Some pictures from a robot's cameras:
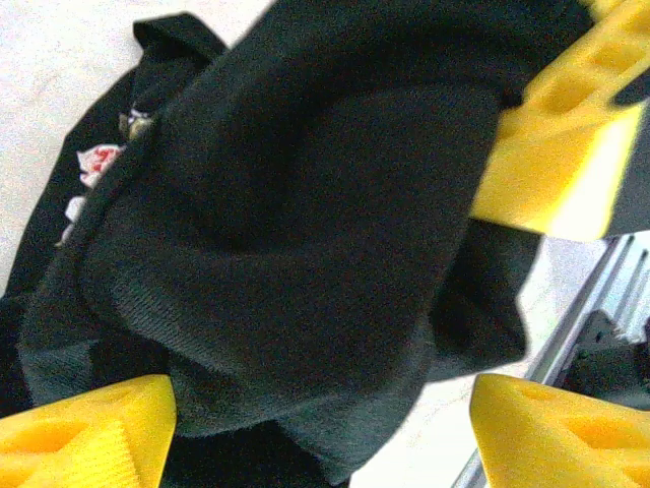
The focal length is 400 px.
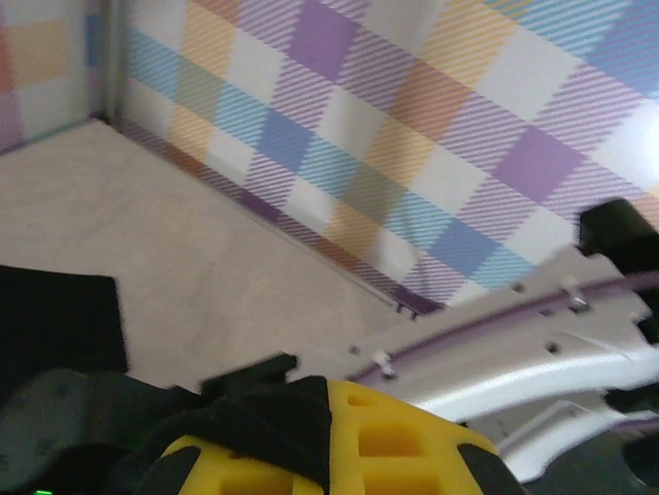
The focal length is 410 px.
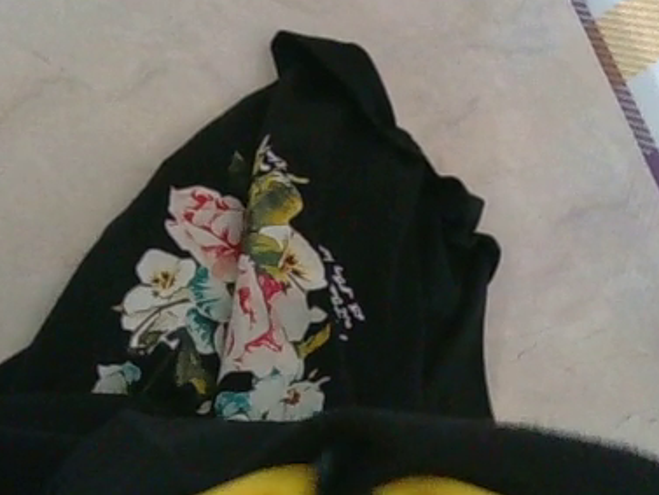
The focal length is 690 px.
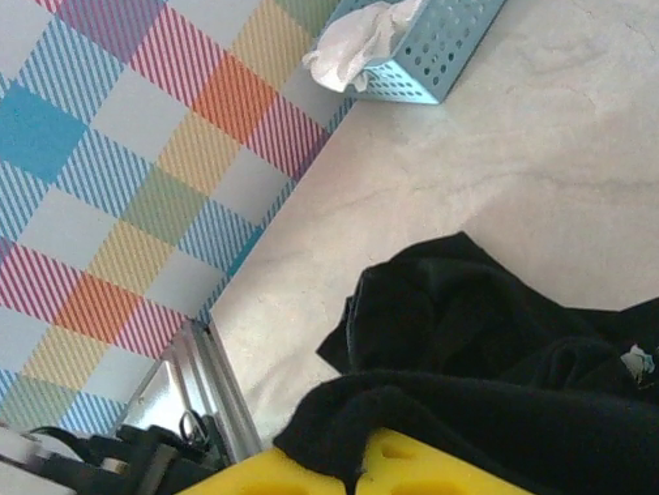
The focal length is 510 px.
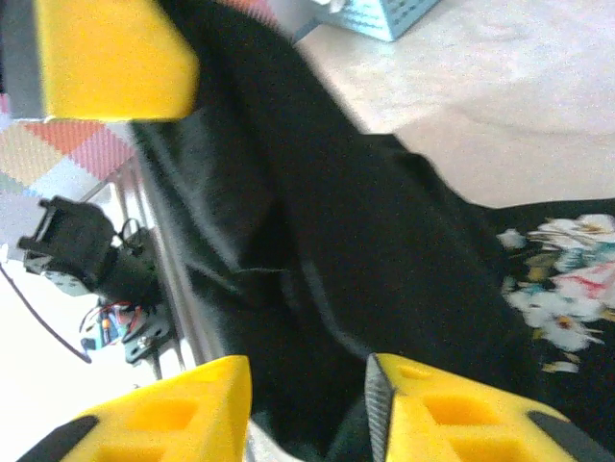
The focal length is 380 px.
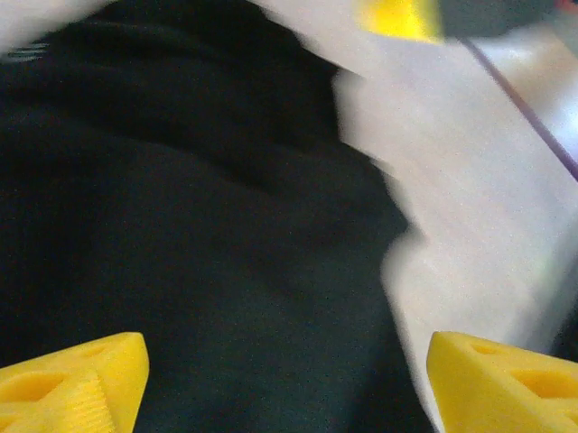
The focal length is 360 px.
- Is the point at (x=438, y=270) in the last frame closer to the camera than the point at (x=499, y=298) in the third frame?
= yes
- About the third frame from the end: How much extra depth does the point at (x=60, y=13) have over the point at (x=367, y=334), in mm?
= 218
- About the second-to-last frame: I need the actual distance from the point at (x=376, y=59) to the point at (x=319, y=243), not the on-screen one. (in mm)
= 493
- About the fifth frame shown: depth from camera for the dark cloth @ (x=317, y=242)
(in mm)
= 95
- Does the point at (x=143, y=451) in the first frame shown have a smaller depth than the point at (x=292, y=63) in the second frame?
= yes
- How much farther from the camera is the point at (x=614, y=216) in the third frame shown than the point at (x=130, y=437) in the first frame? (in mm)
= 545
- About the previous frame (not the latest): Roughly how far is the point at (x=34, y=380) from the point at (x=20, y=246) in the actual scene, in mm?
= 249
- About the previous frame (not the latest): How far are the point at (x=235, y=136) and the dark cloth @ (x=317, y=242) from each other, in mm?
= 33
